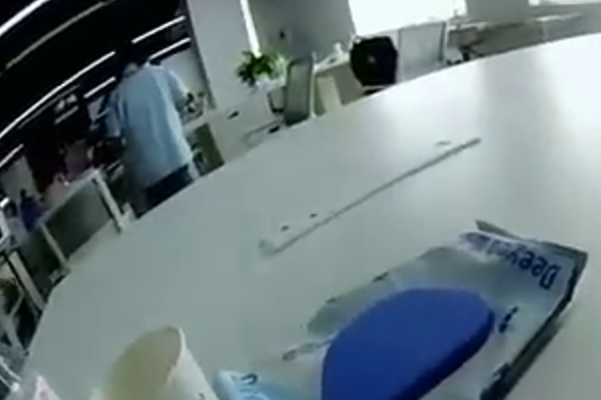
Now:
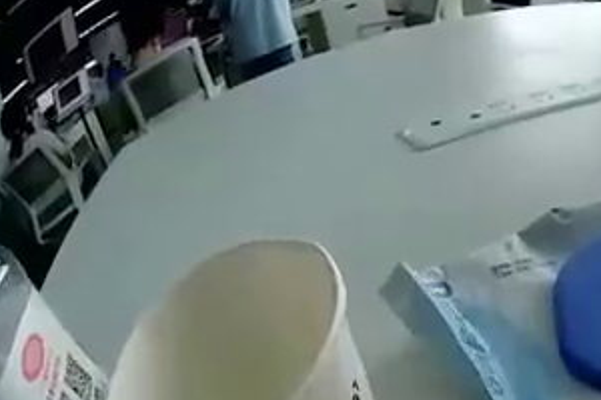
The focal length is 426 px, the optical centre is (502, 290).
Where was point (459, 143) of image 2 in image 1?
[299, 241]
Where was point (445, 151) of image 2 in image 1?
[289, 250]
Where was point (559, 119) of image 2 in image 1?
[376, 201]
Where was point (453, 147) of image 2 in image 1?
[295, 245]
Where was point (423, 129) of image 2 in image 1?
[276, 234]
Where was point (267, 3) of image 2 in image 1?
[160, 121]
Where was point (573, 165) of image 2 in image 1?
[379, 238]
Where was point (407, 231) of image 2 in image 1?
[262, 316]
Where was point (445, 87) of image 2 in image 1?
[296, 193]
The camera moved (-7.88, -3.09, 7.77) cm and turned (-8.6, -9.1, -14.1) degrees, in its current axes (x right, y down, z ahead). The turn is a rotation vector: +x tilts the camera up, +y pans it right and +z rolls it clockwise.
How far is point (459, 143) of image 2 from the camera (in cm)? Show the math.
Same point in image 1: (299, 241)
Lens distortion: too large to triangulate
Depth by eye ≈ 31.2 cm
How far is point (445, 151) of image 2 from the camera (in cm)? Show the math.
Same point in image 1: (289, 250)
Lens distortion: too large to triangulate
Depth by eye ≈ 30.4 cm
